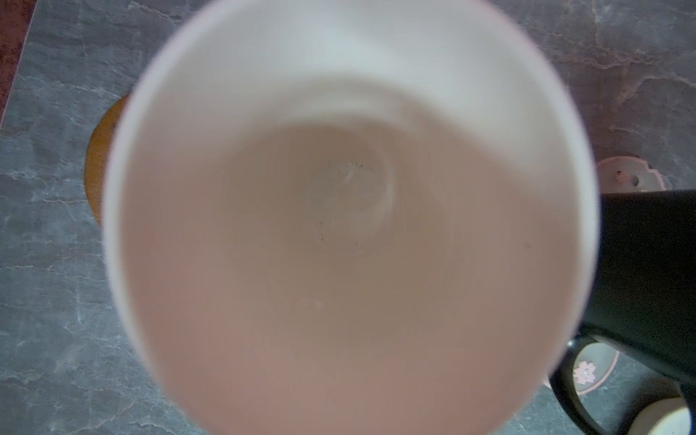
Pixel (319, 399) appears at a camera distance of 6.4 centimeters.
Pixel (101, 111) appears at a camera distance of 16.1 centimeters.
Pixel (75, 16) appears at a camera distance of 15.9 centimeters.
